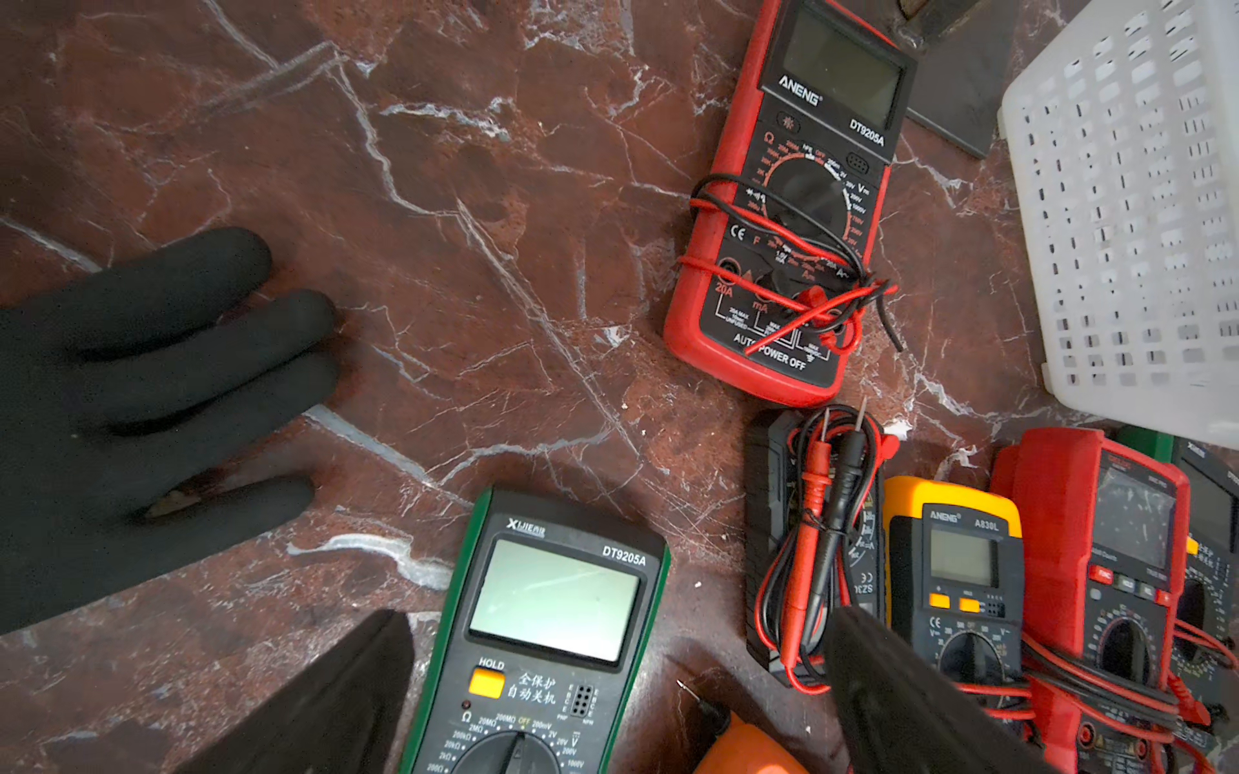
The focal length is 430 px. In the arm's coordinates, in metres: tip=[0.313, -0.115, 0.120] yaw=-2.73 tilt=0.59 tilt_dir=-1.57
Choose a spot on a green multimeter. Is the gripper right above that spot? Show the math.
Green multimeter: pixel (561, 571)
Going straight down, the gripper lands at: (563, 533)
Offset right in the picture: about 0.000 m
Offset up in the picture: about -0.014 m
Picture right, in the arm's axes = (cos(yaw), sin(yaw)) = (cos(-2.73), sin(-2.73)) = (-0.916, -0.400)
Picture up, in the arm's axes = (-sin(yaw), cos(yaw)) = (0.400, -0.916)
Move = offset right * picture right + offset up * picture up = 0.000 * (-0.916, -0.400) + (-0.014) * (0.400, -0.916) = (-0.006, 0.013) m
Goal = tip + move = (0.313, -0.115) + (-0.006, 0.013) = (0.307, -0.102) m
Distance to move = sqrt((-0.006)^2 + 0.013^2) = 0.014 m
Lined up (within 0.02 m)? 0.014 < 0.02, so yes
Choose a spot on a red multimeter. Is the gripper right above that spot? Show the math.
Red multimeter: pixel (776, 288)
Going straight down, the gripper lands at: (563, 533)
Offset right in the picture: about 0.086 m
Offset up in the picture: about 0.094 m
Picture right, in the arm's axes = (cos(yaw), sin(yaw)) = (cos(-2.73), sin(-2.73)) = (-0.916, -0.400)
Picture up, in the arm's axes = (-sin(yaw), cos(yaw)) = (0.400, -0.916)
Move = offset right * picture right + offset up * picture up = 0.086 * (-0.916, -0.400) + 0.094 * (0.400, -0.916) = (-0.041, -0.121) m
Goal = tip + move = (0.313, -0.115) + (-0.041, -0.121) = (0.272, -0.236) m
Distance to move = sqrt((-0.041)^2 + (-0.121)^2) = 0.128 m
Lined up (within 0.02 m)? 0.128 >= 0.02, so no
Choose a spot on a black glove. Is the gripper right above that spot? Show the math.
Black glove: pixel (139, 391)
Going straight down, the gripper lands at: (563, 533)
Offset right in the picture: about -0.143 m
Offset up in the picture: about 0.053 m
Picture right, in the arm's axes = (cos(yaw), sin(yaw)) = (cos(-2.73), sin(-2.73)) = (-0.916, -0.400)
Picture up, in the arm's axes = (-sin(yaw), cos(yaw)) = (0.400, -0.916)
Move = offset right * picture right + offset up * picture up = -0.143 * (-0.916, -0.400) + 0.053 * (0.400, -0.916) = (0.152, 0.009) m
Goal = tip + move = (0.313, -0.115) + (0.152, 0.009) = (0.465, -0.106) m
Distance to move = sqrt(0.152^2 + 0.009^2) = 0.152 m
Lined up (within 0.02 m)? 0.152 >= 0.02, so no
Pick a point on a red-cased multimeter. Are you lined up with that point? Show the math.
Red-cased multimeter: pixel (1099, 501)
Going straight down, the gripper lands at: (563, 533)
Offset right in the picture: about 0.270 m
Offset up in the picture: about 0.002 m
Picture right, in the arm's axes = (cos(yaw), sin(yaw)) = (cos(-2.73), sin(-2.73)) = (-0.916, -0.400)
Picture up, in the arm's axes = (-sin(yaw), cos(yaw)) = (0.400, -0.916)
Move = offset right * picture right + offset up * picture up = 0.270 * (-0.916, -0.400) + 0.002 * (0.400, -0.916) = (-0.247, -0.110) m
Goal = tip + move = (0.313, -0.115) + (-0.247, -0.110) = (0.066, -0.225) m
Distance to move = sqrt((-0.247)^2 + (-0.110)^2) = 0.270 m
Lined up (within 0.02 m)? 0.270 >= 0.02, so no
